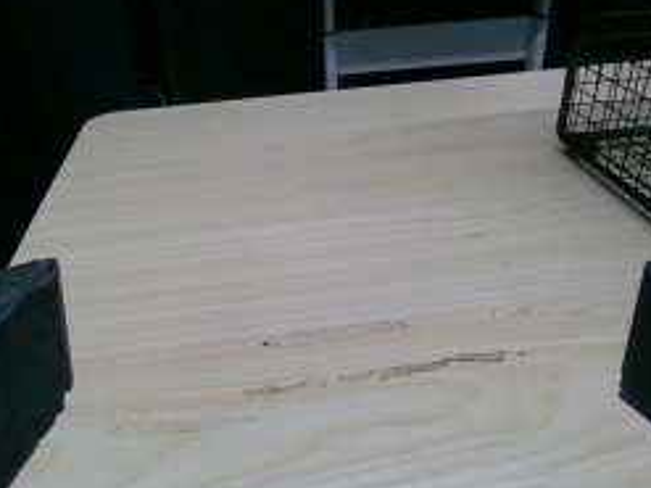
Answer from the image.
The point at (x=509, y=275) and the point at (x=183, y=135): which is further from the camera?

point at (x=183, y=135)

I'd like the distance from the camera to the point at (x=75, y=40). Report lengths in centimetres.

130.6

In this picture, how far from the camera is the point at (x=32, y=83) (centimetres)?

129.9

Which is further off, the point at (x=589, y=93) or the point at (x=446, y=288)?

point at (x=589, y=93)

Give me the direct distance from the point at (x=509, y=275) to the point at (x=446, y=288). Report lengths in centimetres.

3.1

